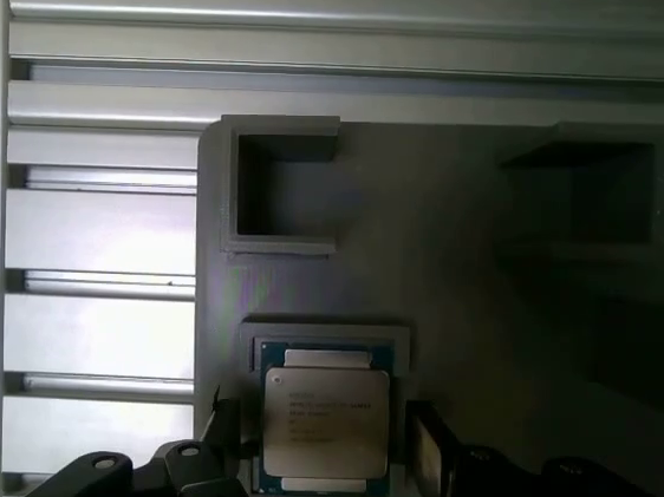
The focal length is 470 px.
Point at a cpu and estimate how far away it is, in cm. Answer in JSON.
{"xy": [325, 420], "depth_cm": 15.6}
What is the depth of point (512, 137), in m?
0.167
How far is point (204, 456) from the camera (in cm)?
10.7
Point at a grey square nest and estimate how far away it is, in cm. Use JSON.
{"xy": [329, 338], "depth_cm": 15.7}
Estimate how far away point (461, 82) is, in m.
0.171
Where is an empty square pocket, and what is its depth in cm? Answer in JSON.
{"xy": [282, 184], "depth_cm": 16.7}
